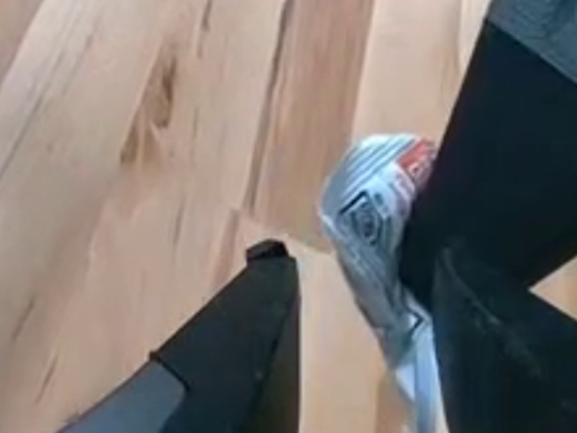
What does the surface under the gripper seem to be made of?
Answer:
It seems to be made of wood.
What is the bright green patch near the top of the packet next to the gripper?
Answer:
The patch near the top of the packet is red, not green.
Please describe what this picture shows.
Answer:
A black gripper is over a light wooden surface, with a crumpled silvery-white packet with red and dark printing beside its right jaw.
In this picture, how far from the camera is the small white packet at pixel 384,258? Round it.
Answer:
~12 cm
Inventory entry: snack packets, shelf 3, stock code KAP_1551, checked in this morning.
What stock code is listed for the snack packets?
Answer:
The stock code listed is KAP_1551.
